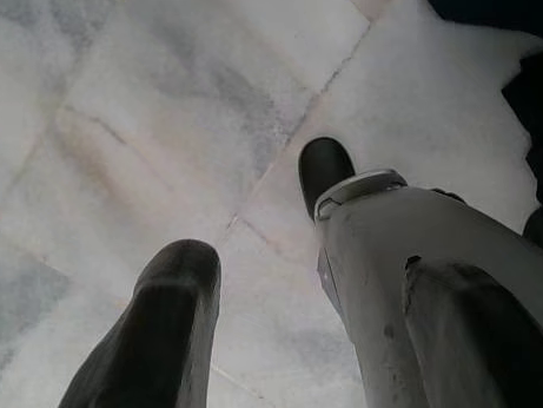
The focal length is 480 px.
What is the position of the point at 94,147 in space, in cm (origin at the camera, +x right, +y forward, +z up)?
(-23.2, 62.6, 7.3)

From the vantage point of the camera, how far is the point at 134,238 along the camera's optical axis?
637 mm

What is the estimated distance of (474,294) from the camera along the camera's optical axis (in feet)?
0.258

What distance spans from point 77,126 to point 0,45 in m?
0.140

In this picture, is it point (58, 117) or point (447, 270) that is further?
point (58, 117)

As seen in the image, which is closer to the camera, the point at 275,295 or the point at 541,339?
the point at 541,339

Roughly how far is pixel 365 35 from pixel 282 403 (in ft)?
1.658

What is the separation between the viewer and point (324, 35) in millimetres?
601

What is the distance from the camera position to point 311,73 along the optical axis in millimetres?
606

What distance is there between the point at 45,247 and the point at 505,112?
2.070ft

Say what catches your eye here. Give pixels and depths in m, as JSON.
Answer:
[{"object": "marble floor", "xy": [101, 113], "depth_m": 0.621}]

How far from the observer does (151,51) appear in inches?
24.03

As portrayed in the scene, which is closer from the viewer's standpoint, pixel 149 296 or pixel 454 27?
pixel 149 296

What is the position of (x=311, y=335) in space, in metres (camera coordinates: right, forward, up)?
(0.055, 0.649, -0.181)

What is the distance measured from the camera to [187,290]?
7.3cm

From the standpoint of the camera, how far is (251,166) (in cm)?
62.1

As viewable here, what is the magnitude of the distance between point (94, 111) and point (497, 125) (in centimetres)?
51.8

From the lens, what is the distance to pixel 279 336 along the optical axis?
64.9 centimetres
